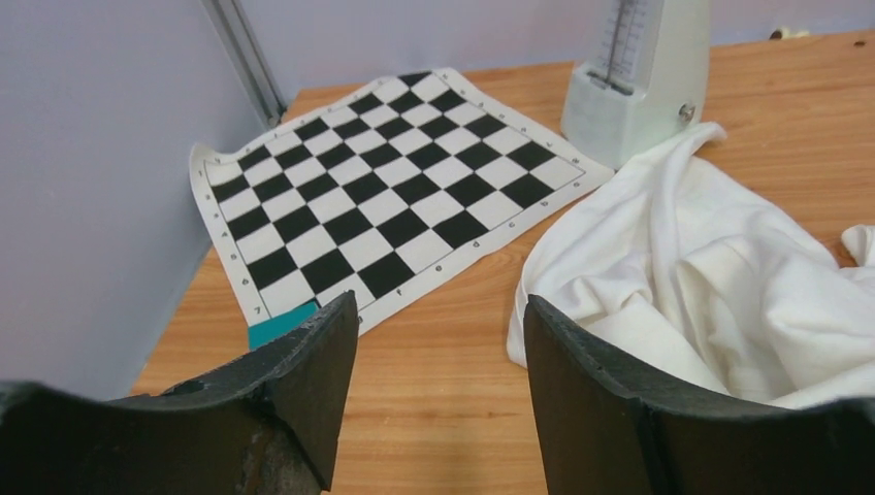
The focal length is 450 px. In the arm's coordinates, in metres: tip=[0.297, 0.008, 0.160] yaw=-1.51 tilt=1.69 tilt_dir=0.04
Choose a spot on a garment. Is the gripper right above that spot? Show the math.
Garment: at (773, 311)
Spot straight below the gripper: (483, 466)
Offset right in the image ≈ 0.132 m
Offset up in the image ≈ 0.020 m
Image right, in the arm's axes = (cos(yaw), sin(yaw)) = (cos(-1.51), sin(-1.51)) = (0.061, -0.998)
Image up, in the arm's axes = (-sin(yaw), cos(yaw)) = (0.998, 0.061)
Move = offset right · image right + offset up · image up = 0.132 · (0.061, -0.998) + 0.020 · (0.998, 0.061) = (0.028, -0.131) m
Target = tip + move = (0.297, 0.008) + (0.028, -0.131) = (0.325, -0.123) m
Length of the move = √(0.028² + (-0.131)²) = 0.134 m
Lined up (within 0.02 m)? 0.134 ≥ 0.02, so no
